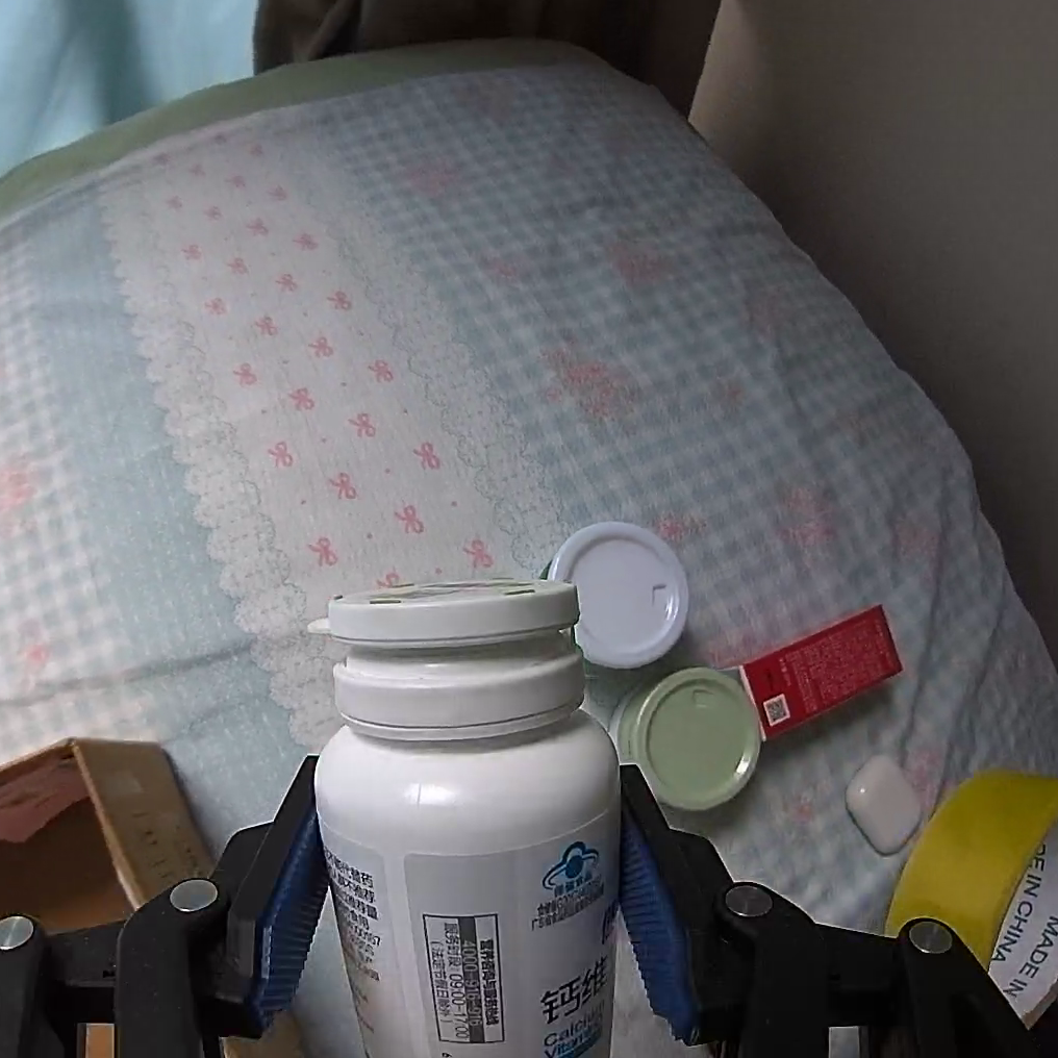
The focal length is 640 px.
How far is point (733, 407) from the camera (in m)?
0.367
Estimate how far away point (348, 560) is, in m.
0.324
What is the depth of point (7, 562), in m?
0.297
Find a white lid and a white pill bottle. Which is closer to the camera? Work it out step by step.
White lid: pixel (632, 582), depth ≈ 28.7 cm
White pill bottle: pixel (464, 779), depth ≈ 8.2 cm
Depths: 8.2 < 28.7
Closer: white pill bottle
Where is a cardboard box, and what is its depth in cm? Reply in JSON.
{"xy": [77, 831], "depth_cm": 27.2}
